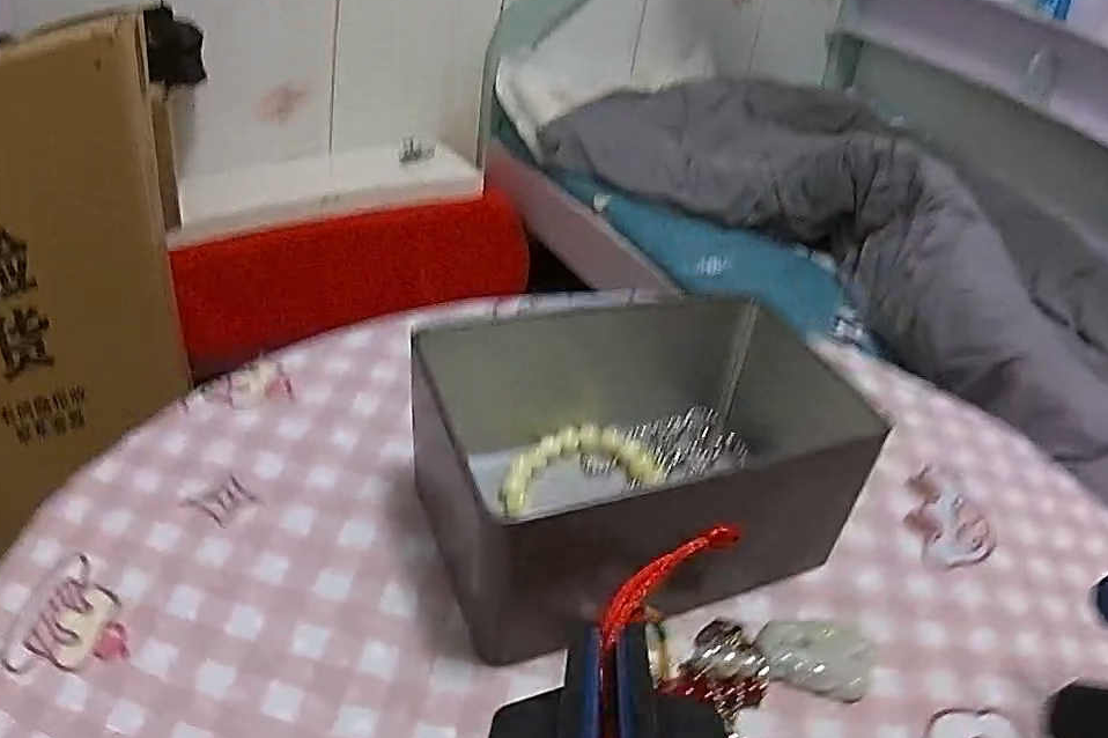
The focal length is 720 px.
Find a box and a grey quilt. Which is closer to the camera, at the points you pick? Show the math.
Box: at (496, 385), depth ≈ 25.8 cm
Grey quilt: at (979, 292), depth ≈ 81.2 cm
Depths: 25.8 < 81.2
Closer: box
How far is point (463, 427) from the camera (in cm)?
26.4
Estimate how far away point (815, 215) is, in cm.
118.9
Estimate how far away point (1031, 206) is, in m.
1.202
